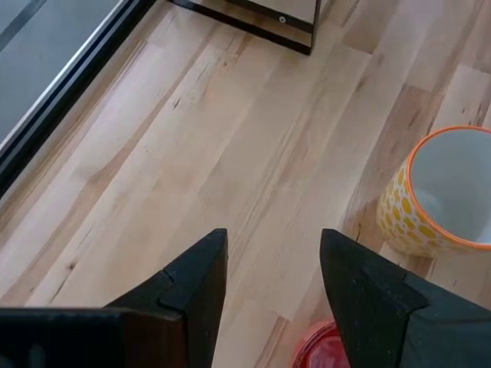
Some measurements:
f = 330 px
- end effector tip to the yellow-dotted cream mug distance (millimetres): 239
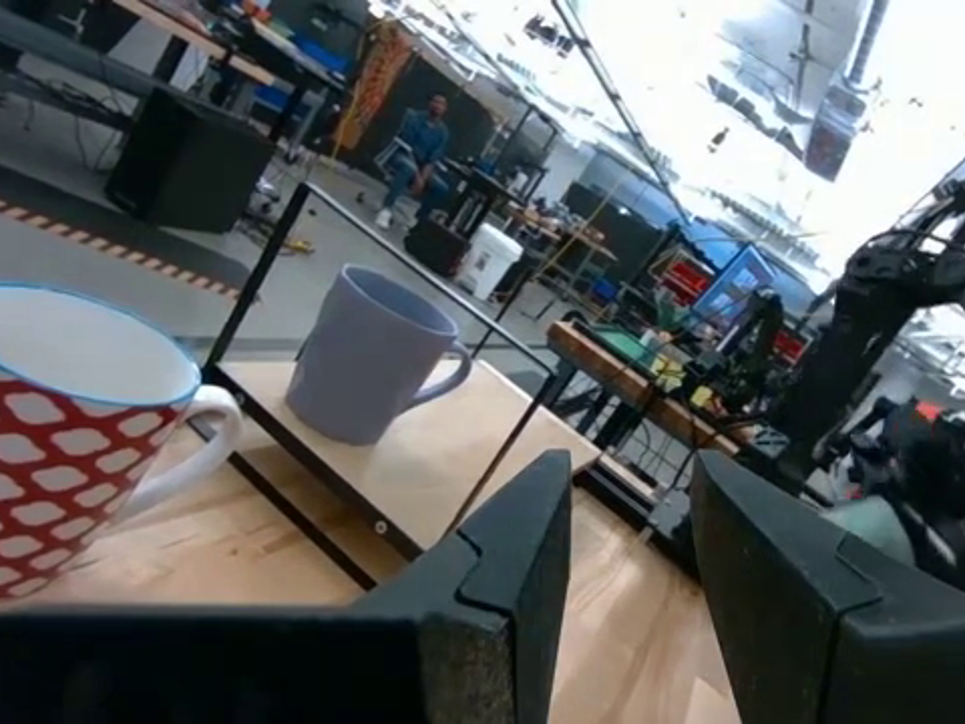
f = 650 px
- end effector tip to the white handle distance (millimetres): 253
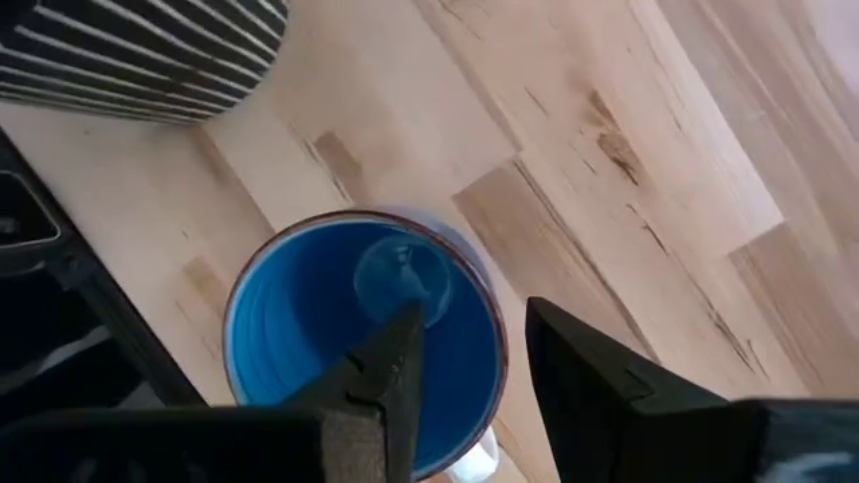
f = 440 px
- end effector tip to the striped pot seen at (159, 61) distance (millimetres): 147
